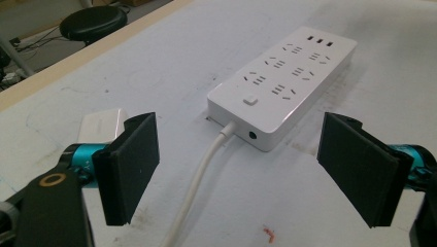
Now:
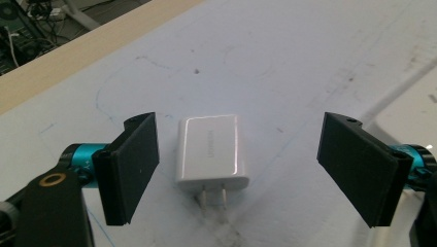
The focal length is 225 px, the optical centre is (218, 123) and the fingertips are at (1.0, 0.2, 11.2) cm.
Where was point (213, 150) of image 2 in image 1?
[100, 132]
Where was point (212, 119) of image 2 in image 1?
[103, 113]
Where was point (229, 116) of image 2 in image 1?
[115, 109]
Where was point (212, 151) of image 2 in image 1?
[99, 131]
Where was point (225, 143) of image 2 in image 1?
[108, 125]
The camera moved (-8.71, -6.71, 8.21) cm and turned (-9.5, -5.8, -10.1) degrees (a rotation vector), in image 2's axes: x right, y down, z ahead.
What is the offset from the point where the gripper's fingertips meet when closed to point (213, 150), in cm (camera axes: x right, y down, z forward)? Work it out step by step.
Same point in image 1: (100, 132)
Lens distortion: small
Without the rotation = (100, 132) rotated by (9.5, 5.8, 10.1) degrees = (130, 77)
Disparity in x = 130 − 213 = -83 px
Pixels from centre = 130 − 218 = -88 px
Depth = (focal length × move right − pixels from centre × move ahead) ÷ disparity = (225 × (-8.71) − (-88) × 8.21) ÷ (-83) = (-1959.75 − (-722.48)) ÷ (-83) = -1237.27 ÷ (-83) = 14.9 cm
Right of the camera = (x − centre x) × depth ÷ focal length = (213 − 218) × 14.9 ÷ 225 = -0.3 cm
Down from the camera = (y − centre y) × depth ÷ focal length = (150 − 123) × 14.9 ÷ 225 = 1.8 cm
Offset = (right, down, depth) − fingertips = (-0.3, 1.8, 14.9) − (1.0, 0.2, 11.2) = (-1.3, 1.6, 3.7) cm
Would the fingertips close on that exact spot? no
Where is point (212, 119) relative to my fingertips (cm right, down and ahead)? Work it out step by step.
Same point in image 1: (103, 113)
Lens distortion: small
Without the rotation = (103, 113) rotated by (9.5, 5.8, 10.1) degrees = (134, 59)
Disparity in x = 134 − 212 = -78 px
Pixels from centre = 134 − 218 = -84 px
Depth = (focal length × move right − pixels from centre × move ahead) ÷ disparity = (225 × (-8.71) − (-84) × 8.21) ÷ (-78) = (-1959.75 − (-689.64)) ÷ (-78) = -1270.11 ÷ (-78) = 16.3 cm
Right of the camera = (x − centre x) × depth ÷ focal length = (212 − 218) × 16.3 ÷ 225 = -0.4 cm
Down from the camera = (y − centre y) × depth ÷ focal length = (119 − 123) × 16.3 ÷ 225 = -0.3 cm
Offset = (right, down, depth) − fingertips = (-0.4, -0.3, 16.3) − (1.0, 0.2, 11.2) = (-1.4, -0.5, 5.1) cm
Would the fingertips close on that exact spot? no
